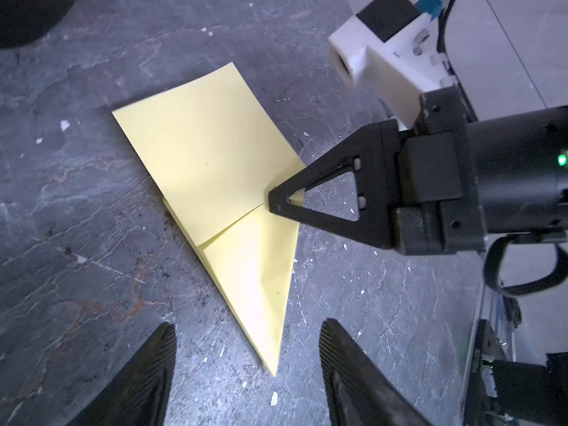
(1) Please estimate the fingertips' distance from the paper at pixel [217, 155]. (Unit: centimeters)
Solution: approx 12.4 cm
